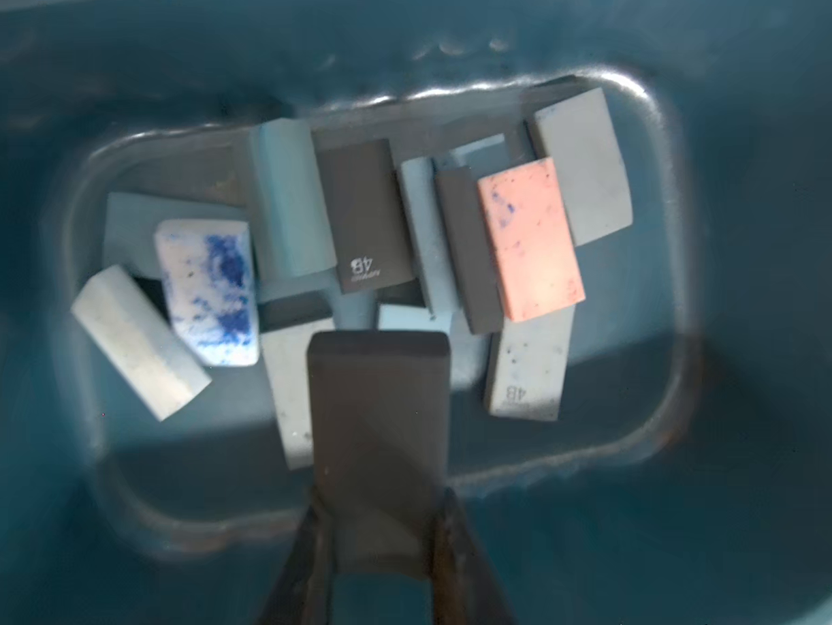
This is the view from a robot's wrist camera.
Which direction in the image, down or up, should the dark grey eraser near x=361, y=192 be moved toward the small white eraser near x=116, y=315?
down
With the dark grey eraser near x=361, y=192 as the goal, is the required motion of the small white eraser near x=116, y=315 to the left or to the right in the image?
right
